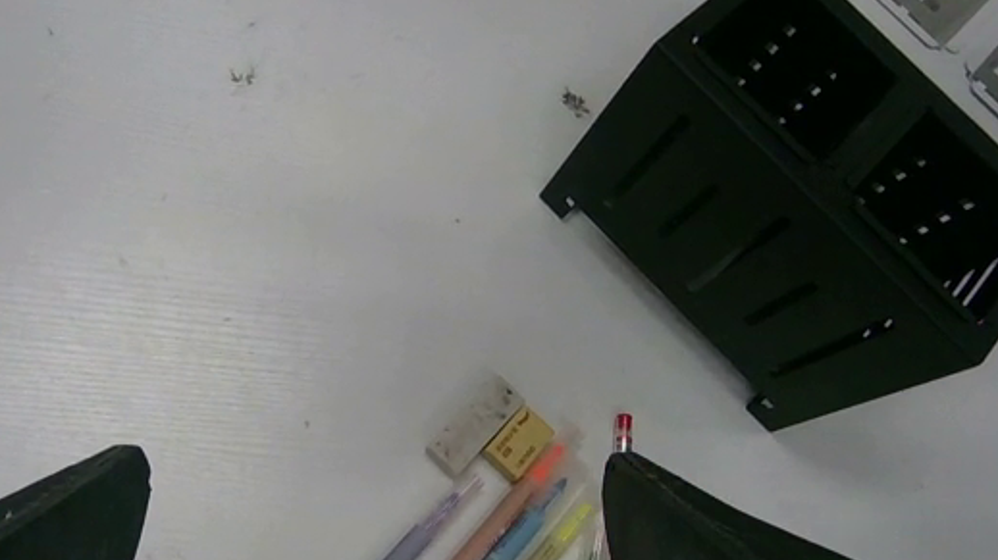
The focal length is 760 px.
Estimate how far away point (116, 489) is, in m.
0.134
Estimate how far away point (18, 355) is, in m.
0.348
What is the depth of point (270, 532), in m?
0.347
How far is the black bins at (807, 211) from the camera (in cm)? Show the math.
True size ~ 18.3 cm
Opposite edges: (648, 52), (964, 368)
Size in pixels = sqrt((964 - 648)**2 + (368 - 52)**2) = 447 px
Distance from the camera = focal length * true size / size in pixels = 760 * 18.3 / 447 = 31.1 cm
